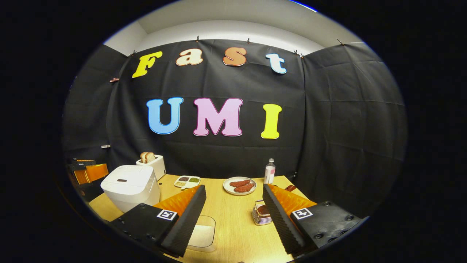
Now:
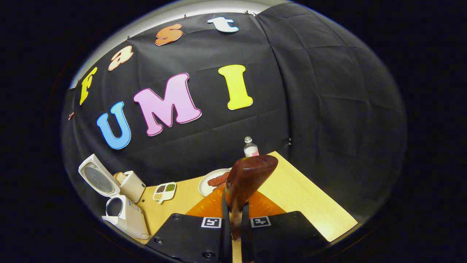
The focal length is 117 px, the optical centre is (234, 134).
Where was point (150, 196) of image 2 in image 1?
[171, 182]
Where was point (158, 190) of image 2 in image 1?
[181, 179]
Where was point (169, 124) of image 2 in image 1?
[215, 132]
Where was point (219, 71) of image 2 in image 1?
[264, 106]
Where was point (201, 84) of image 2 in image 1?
[249, 111]
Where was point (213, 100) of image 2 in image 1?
[252, 127]
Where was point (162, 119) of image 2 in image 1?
[211, 127]
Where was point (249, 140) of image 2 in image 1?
[272, 160]
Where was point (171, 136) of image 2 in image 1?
[211, 142]
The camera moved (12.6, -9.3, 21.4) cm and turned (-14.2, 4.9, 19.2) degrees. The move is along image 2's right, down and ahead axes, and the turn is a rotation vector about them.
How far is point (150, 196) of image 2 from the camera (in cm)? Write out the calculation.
Match in image 1: (171, 182)
Lens distortion: too large to triangulate
Depth by eye ≈ 48.0 cm
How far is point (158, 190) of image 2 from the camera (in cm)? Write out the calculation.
Match in image 1: (181, 179)
Lens distortion: too large to triangulate
Depth by eye ≈ 50.5 cm
